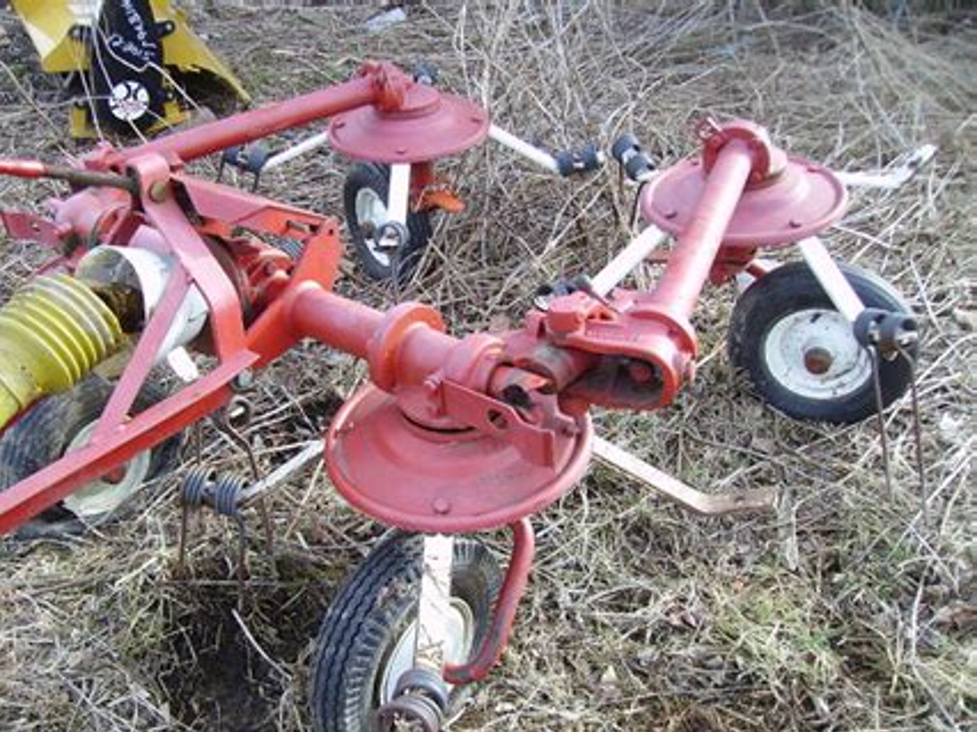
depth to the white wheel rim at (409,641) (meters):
2.8
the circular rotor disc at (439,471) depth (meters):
2.6
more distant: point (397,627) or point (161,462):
point (161,462)
